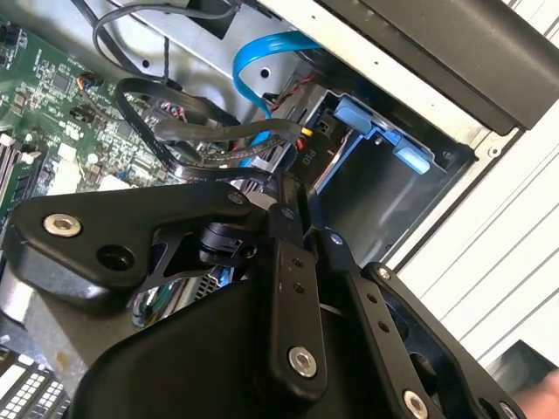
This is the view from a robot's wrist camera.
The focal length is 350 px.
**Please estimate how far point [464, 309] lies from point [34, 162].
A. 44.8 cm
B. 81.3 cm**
A.

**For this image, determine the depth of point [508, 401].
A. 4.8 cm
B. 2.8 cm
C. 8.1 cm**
C.

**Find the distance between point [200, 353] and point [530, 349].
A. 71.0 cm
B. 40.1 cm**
A.

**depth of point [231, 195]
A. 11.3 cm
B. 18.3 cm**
A.

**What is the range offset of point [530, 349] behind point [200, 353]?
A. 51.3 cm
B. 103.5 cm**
A.

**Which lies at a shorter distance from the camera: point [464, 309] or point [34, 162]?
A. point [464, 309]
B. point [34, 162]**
B.

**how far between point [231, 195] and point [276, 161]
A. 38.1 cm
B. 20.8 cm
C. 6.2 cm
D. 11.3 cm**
C.

